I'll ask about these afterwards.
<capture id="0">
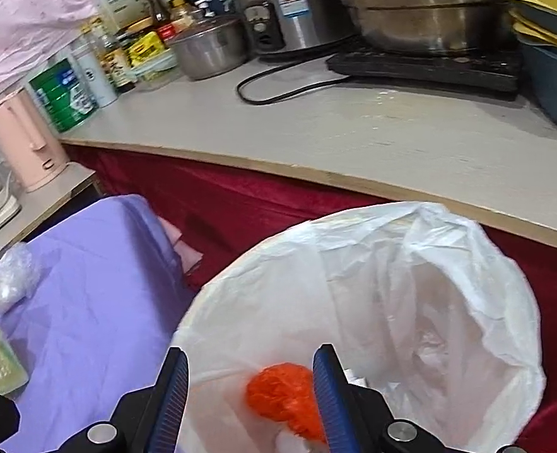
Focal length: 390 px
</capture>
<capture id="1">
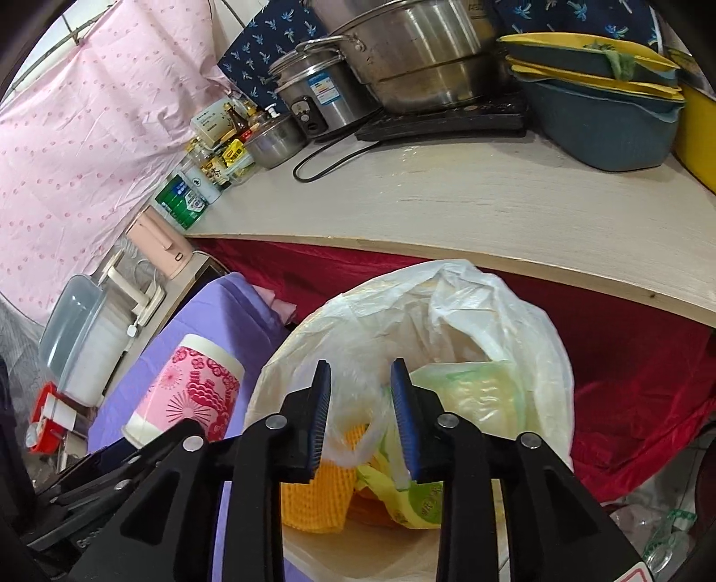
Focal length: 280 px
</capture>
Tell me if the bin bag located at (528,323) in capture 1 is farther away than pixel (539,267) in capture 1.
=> no
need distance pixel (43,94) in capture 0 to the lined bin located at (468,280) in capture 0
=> Roughly 104 cm.
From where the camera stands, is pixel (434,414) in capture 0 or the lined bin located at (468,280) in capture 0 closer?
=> Closer: the lined bin located at (468,280) in capture 0
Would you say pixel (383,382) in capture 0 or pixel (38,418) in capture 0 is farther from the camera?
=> Pixel (383,382) in capture 0 is further away.
